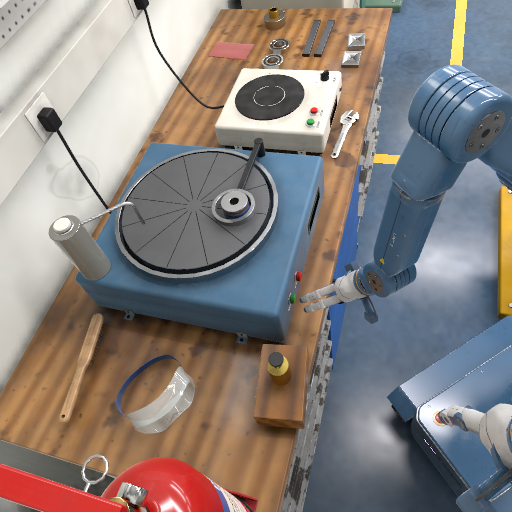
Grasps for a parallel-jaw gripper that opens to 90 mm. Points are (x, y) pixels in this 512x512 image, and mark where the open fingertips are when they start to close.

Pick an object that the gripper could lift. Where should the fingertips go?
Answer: [[76, 360], [103, 359]]

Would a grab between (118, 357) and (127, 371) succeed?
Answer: No

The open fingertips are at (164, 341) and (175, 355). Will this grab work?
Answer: No

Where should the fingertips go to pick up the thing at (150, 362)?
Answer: [[135, 365], [145, 379]]

